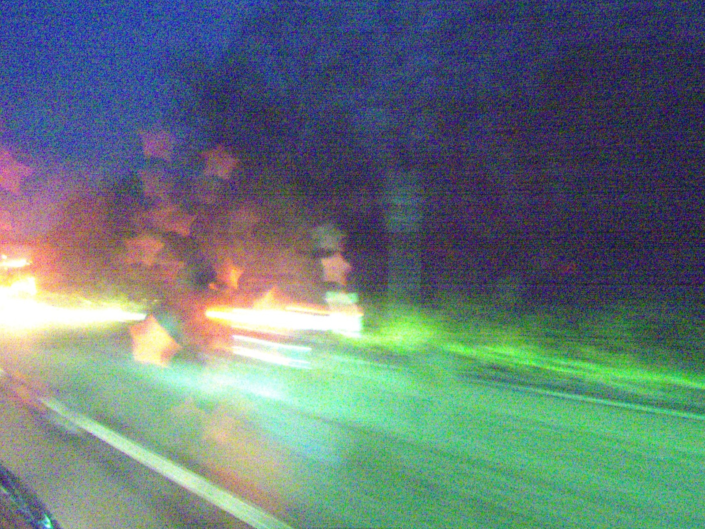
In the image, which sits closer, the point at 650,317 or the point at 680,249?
the point at 650,317

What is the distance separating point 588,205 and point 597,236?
2.76ft

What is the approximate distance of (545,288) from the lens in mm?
10408

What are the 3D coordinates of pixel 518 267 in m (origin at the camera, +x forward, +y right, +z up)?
(11.40, 4.31, -0.09)

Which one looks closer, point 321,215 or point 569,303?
point 569,303

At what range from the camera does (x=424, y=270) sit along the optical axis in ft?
44.4

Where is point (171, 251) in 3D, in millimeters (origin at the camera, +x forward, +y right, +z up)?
(23141, -9460, 662)

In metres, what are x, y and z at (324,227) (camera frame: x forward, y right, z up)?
(17.25, -1.10, 1.41)

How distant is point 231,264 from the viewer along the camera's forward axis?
19490 millimetres

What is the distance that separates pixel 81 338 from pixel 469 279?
9.27 metres

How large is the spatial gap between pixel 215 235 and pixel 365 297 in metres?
14.9

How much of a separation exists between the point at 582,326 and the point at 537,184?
4567 mm

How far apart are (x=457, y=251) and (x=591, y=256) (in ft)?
12.3

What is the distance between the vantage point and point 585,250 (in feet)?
36.1

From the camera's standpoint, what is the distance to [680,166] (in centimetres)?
903

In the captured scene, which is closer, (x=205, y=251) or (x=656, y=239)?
(x=656, y=239)

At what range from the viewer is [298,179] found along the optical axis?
18.2 metres

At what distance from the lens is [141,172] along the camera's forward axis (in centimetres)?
4242

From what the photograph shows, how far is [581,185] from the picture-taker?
1140cm

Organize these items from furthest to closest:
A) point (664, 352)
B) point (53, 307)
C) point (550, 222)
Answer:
point (53, 307) → point (550, 222) → point (664, 352)

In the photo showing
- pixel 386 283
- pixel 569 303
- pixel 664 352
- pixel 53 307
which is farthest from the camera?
pixel 53 307

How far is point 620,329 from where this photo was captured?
326 inches

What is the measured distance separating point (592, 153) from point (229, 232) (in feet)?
48.5
